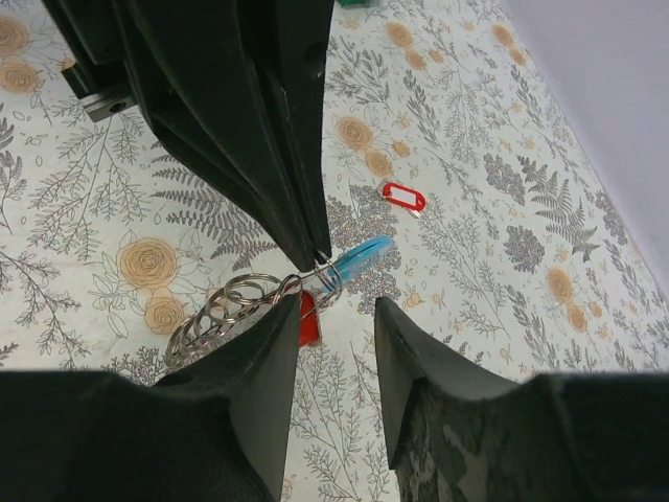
Distance from the fingertips to the red-tagged key @ (398, 194): 28.0cm.
